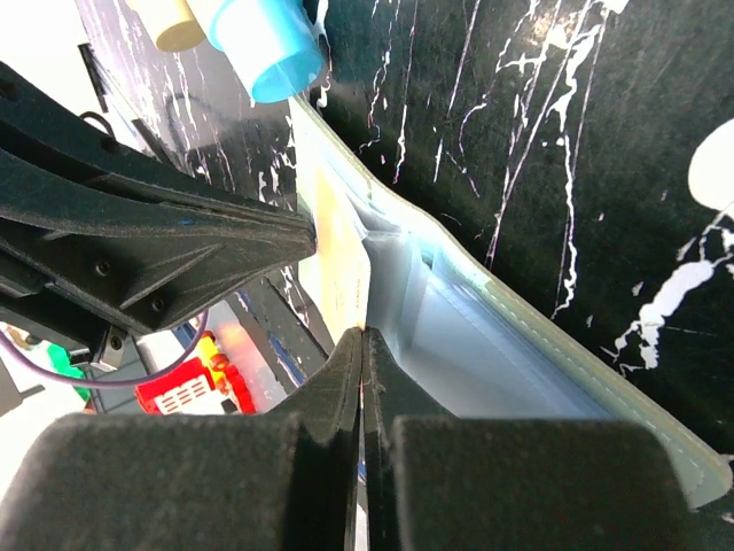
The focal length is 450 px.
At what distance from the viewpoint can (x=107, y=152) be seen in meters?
0.157

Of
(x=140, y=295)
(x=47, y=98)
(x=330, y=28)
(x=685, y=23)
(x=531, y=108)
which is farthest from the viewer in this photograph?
(x=140, y=295)

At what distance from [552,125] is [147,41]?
33.1cm

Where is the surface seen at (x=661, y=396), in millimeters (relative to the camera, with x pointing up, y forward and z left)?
(-23, 88, -58)

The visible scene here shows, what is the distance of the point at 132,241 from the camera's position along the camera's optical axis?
166 millimetres

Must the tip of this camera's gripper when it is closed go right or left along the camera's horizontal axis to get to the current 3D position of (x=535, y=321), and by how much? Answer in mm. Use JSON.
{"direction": "right", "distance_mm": 40}

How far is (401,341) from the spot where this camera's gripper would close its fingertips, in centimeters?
1.4

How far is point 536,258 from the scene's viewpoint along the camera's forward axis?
10.1cm

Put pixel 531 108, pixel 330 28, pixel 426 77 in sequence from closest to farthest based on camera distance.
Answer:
1. pixel 531 108
2. pixel 426 77
3. pixel 330 28

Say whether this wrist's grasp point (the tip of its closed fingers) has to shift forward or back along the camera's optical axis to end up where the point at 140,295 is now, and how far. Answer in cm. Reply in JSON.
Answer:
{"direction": "forward", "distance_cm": 2.7}

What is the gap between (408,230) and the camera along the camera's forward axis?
5.04 inches

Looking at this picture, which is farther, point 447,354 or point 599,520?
point 447,354

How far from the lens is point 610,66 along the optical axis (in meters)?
0.072

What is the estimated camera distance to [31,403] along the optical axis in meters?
2.361

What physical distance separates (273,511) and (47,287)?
0.183 meters

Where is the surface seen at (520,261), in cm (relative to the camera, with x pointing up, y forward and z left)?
(0.4, 10.6, -3.6)

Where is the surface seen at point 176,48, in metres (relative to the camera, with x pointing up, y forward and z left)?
(0.107, 0.206, 0.089)

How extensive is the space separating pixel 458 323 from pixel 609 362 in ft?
0.137

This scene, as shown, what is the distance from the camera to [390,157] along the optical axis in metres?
0.132

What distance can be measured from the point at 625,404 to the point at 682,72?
6.3cm

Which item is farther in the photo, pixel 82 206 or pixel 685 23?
pixel 82 206

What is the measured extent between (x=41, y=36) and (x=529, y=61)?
2.312ft

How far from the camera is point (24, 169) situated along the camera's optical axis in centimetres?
13.5

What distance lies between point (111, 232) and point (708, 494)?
0.564 feet

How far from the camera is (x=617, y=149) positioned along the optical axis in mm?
77

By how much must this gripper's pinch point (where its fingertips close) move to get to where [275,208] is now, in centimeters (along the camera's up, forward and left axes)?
(4.8, 2.9, 3.5)

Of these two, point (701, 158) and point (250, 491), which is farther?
point (701, 158)
